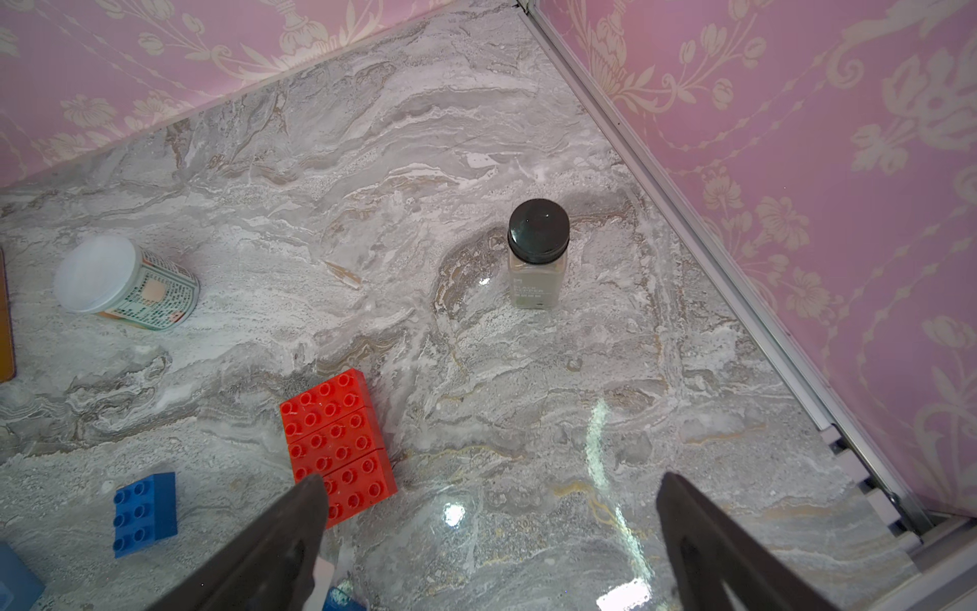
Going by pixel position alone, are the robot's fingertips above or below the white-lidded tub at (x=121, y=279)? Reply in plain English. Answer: The robot's fingertips appear below the white-lidded tub at (x=121, y=279) in the image.
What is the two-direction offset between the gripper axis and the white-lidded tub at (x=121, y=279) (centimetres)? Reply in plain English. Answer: It's 31.4 centimetres left and 2.8 centimetres down in the gripper's frame.
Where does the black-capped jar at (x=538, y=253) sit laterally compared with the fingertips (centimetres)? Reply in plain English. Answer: Approximately 3.1 centimetres right.
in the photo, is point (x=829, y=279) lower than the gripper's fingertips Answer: No.
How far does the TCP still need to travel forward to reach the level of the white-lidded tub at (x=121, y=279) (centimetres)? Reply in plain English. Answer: It's 20.1 centimetres.
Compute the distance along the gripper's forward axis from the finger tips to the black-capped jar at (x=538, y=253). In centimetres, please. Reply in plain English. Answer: 15.5 centimetres ahead.
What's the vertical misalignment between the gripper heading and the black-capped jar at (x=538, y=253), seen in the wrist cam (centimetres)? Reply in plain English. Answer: Nudge it 1.1 centimetres up.
